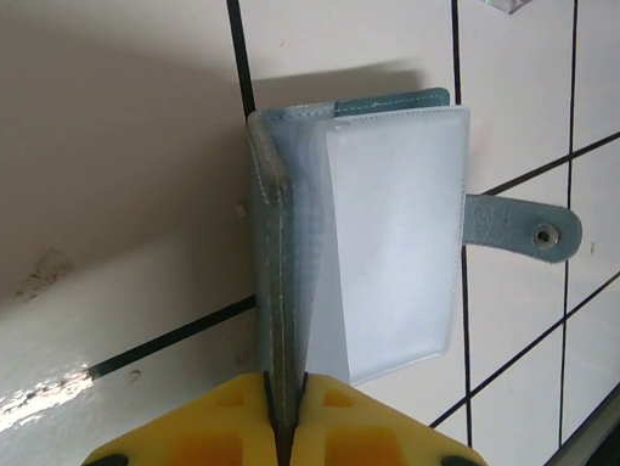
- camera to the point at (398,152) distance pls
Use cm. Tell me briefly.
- I'd estimate 14.6 centimeters.
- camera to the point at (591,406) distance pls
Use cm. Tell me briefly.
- I'd estimate 36.2 centimeters.
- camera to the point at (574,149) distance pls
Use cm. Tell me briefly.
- I'd estimate 27.2 centimeters.
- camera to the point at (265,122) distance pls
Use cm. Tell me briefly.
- I'd estimate 13.1 centimeters.
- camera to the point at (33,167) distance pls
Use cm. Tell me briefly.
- I'd estimate 10.5 centimeters.
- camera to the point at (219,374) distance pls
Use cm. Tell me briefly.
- I'd estimate 14.8 centimeters.
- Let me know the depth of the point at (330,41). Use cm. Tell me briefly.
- Looks like 15.3 centimeters.
